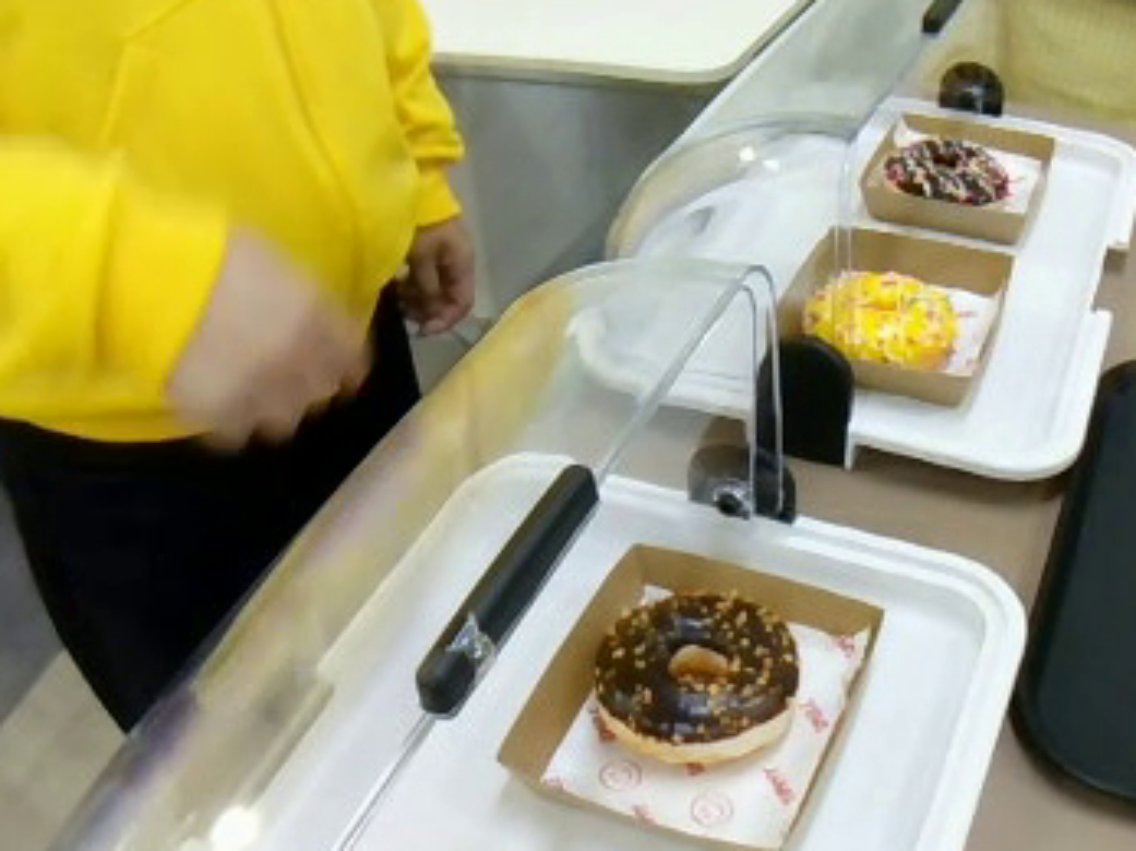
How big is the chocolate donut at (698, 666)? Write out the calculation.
Physical span ~ 8.8 cm
Edge pixels: (597, 679), (797, 679)
Apparent span = 797 - 597 = 200 px
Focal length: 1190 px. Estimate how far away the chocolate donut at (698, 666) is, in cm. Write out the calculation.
Depth = focal length * physical span / apparent span = 1190 * 8.8 / 200 = 52.4 cm
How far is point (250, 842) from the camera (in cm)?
48.5
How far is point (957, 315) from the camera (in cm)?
75.4
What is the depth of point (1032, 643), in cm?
55.8
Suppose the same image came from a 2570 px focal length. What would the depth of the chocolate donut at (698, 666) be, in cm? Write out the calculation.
Depth = focal length * physical span / apparent span = 2570 * 8.8 / 200 = 113.1 cm
